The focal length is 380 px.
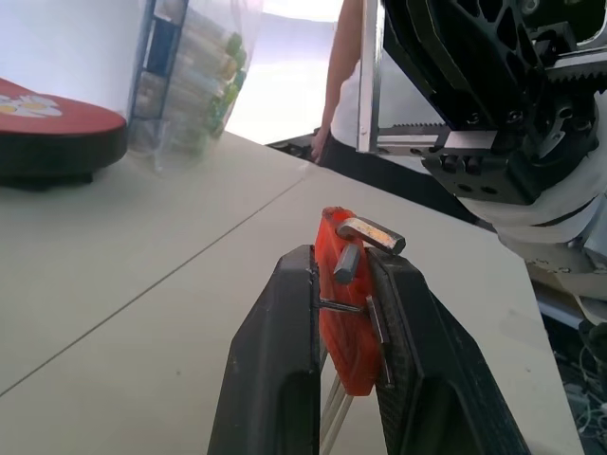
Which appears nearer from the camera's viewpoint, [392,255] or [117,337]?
[392,255]

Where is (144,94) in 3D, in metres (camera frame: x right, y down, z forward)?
(-0.239, -0.206, 0.560)

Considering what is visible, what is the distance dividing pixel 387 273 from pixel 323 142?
0.778m

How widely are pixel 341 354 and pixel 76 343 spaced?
0.253 m

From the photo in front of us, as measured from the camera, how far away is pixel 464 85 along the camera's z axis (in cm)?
11.0

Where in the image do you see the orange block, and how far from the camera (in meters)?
(344, 318), 0.084 meters

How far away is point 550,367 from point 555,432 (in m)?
0.094

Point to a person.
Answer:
(344, 84)

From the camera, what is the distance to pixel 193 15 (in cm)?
53.7

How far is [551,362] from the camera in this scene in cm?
38.9

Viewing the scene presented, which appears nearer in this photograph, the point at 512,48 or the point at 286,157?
the point at 512,48

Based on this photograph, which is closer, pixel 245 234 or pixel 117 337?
pixel 117 337

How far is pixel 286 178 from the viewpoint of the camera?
66.7 centimetres

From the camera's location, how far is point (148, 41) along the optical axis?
0.529 m

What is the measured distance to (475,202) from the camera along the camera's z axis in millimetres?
152

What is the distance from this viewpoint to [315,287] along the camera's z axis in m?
0.073

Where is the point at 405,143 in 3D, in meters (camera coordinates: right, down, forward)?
(0.041, -0.035, 0.151)

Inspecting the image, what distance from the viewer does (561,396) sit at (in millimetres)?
346

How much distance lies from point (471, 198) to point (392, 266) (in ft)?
0.279
